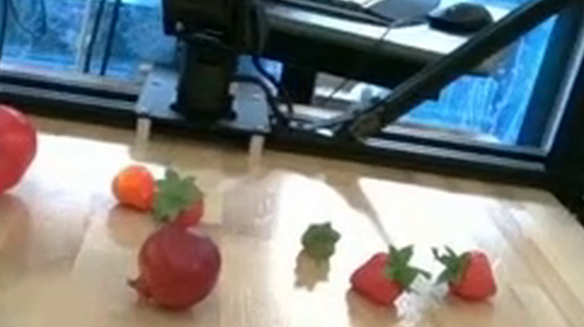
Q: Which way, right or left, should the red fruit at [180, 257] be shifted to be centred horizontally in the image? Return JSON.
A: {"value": "right"}
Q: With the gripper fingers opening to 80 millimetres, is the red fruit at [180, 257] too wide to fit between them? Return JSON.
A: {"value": false}
